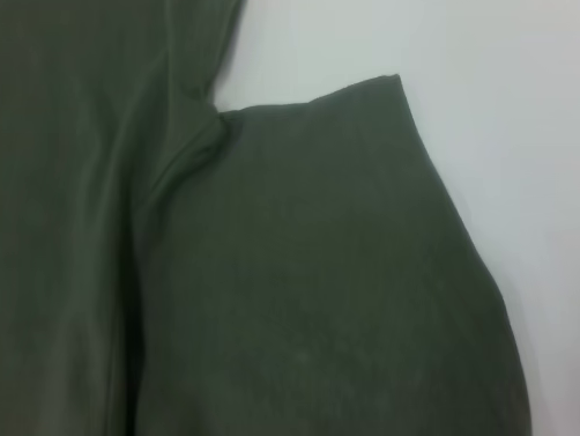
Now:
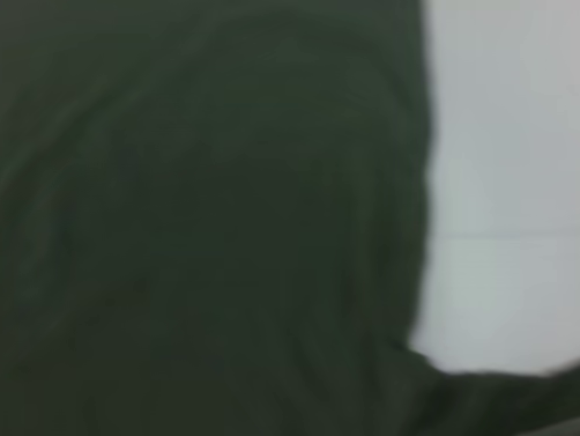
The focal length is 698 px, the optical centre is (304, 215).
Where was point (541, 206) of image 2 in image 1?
out of view
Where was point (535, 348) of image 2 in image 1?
[338, 78]
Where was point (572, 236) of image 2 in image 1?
out of view
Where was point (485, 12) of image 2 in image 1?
out of view
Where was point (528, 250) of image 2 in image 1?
out of view
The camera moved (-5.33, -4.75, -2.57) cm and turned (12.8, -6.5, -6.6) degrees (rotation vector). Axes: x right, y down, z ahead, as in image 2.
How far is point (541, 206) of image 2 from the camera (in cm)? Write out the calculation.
In image 1: out of view, so can't triangulate
Estimated depth ≈ 36.2 cm
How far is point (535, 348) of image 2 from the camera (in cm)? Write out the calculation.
In image 1: (338, 78)
Lens distortion: small
With the camera's turn undone = (338, 78) rotated by (-12.8, 6.5, 6.6) degrees = (424, 244)
Parallax in x = 424 - 535 = -111 px
Pixels from centre = 424 - 304 = 120 px
Depth = (focal length * move right - pixels from centre * move ahead) / parallax = (698 * (-5.33) - 120 * (-2.57)) / (-111) = (-3720.34 - (-308.4)) / (-111) = -3411.94 / (-111) = 30.7 cm
